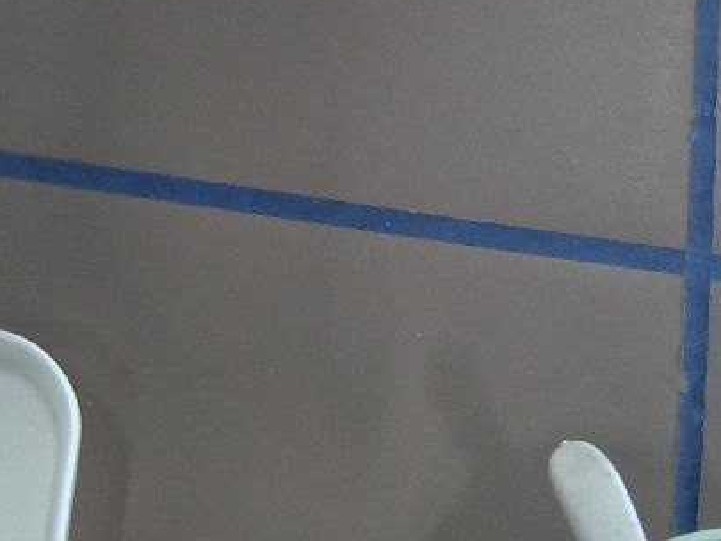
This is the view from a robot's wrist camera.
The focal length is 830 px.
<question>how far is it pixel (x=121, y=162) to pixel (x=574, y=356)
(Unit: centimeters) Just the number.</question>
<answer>17.9</answer>
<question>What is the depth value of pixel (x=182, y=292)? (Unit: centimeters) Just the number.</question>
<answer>29.6</answer>
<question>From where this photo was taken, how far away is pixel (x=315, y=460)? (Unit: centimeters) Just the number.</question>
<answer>28.2</answer>
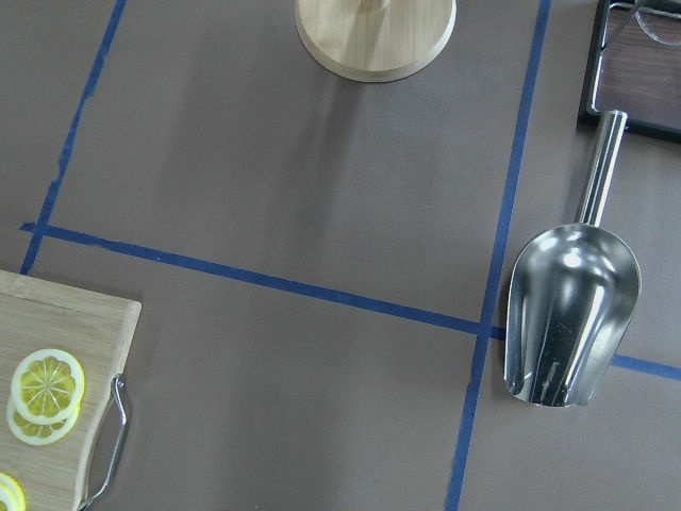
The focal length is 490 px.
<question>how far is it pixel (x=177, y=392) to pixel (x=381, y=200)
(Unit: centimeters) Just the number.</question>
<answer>23.9</answer>
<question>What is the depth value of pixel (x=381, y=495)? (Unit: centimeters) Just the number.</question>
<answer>39.3</answer>
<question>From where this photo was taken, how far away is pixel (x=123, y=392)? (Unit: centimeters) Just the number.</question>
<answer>41.2</answer>
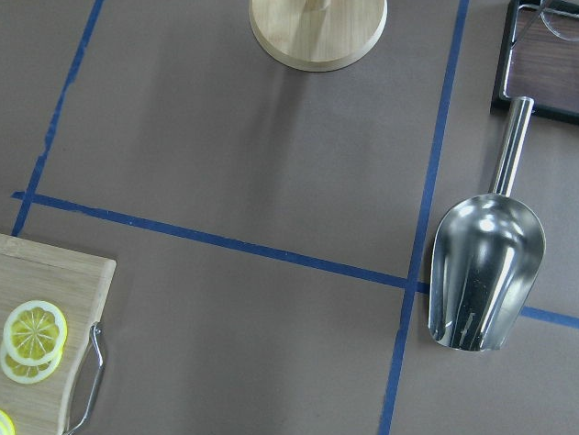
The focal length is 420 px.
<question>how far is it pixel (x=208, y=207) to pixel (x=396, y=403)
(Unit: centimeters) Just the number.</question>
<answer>26.2</answer>
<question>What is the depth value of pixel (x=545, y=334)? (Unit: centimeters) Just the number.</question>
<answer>40.4</answer>
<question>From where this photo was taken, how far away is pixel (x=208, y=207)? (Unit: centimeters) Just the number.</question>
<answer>43.4</answer>
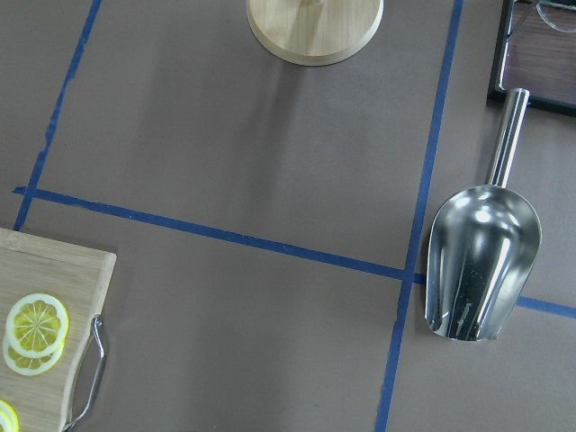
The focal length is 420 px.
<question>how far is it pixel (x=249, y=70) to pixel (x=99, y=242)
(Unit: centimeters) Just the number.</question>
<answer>24.1</answer>
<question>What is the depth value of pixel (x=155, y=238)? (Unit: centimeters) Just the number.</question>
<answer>42.5</answer>
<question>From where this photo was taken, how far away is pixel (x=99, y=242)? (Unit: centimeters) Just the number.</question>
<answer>42.6</answer>
